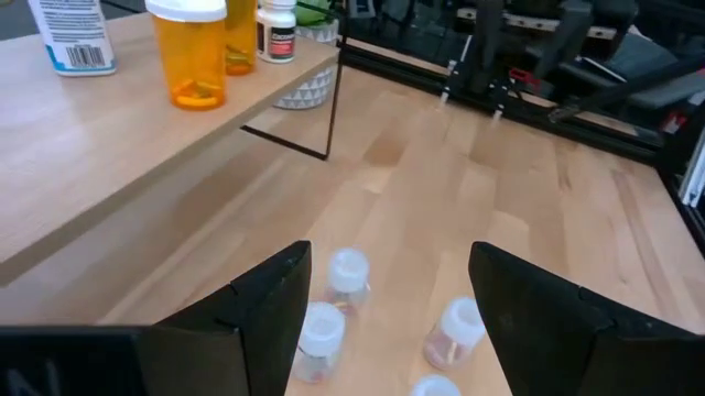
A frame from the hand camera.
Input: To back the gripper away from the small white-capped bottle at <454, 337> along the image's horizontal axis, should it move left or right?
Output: Left.
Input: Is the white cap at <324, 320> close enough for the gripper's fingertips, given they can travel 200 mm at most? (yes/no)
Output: Yes.
